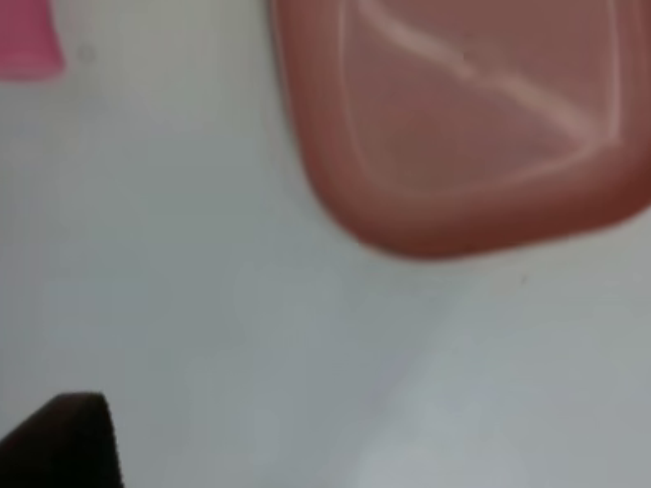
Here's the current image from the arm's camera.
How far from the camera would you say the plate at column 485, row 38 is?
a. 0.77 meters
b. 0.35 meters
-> b. 0.35 meters
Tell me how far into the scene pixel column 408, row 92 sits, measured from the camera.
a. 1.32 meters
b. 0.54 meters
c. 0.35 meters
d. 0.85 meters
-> c. 0.35 meters
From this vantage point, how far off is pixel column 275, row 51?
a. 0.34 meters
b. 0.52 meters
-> a. 0.34 meters
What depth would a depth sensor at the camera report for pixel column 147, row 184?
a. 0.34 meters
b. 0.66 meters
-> a. 0.34 meters
